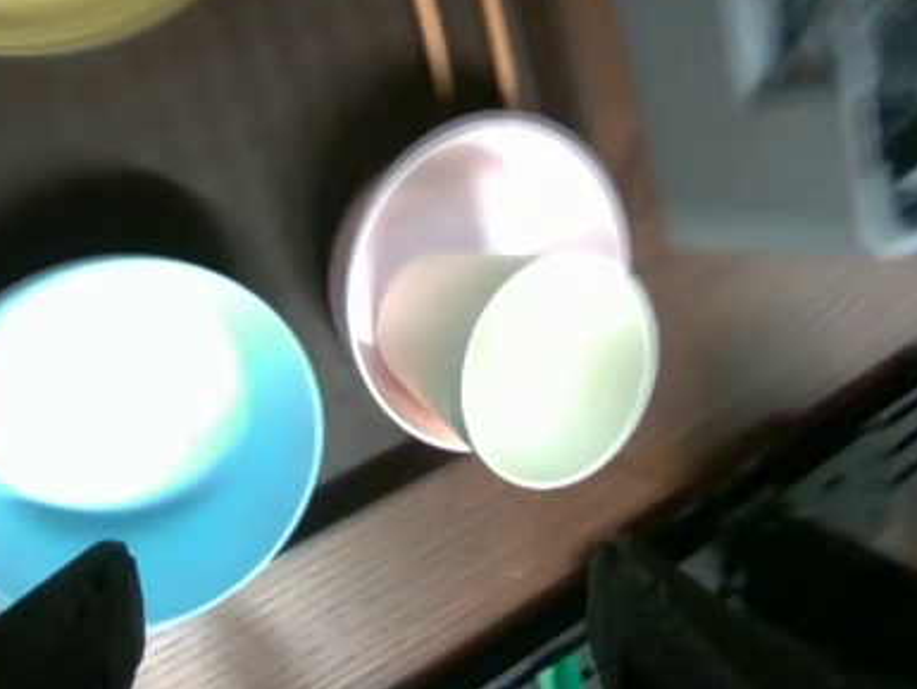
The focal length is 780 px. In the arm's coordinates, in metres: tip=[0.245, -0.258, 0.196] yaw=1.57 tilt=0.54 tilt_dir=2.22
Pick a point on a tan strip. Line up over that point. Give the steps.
Tan strip: pixel (427, 15)
Where the gripper would land: (112, 330)
Gap right in the image: about 0.121 m
Gap up in the image: about 0.116 m
Image right, in the arm's axes = (cos(yaw), sin(yaw)) = (cos(1.57), sin(1.57)) = (0.001, 1.000)
Image up, in the arm's axes = (-sin(yaw), cos(yaw)) = (-1.000, 0.001)
Move = gap right * image right + gap up * image up = 0.121 * (0.001, 1.000) + 0.116 * (-1.000, 0.001) = (-0.116, 0.121) m
Goal = tip + move = (0.245, -0.258) + (-0.116, 0.121) = (0.129, -0.137) m
Length of the move = sqrt((-0.116)^2 + 0.121^2) = 0.168 m
Lined up before the move (within 0.02 m)? 0.168 >= 0.02, so no
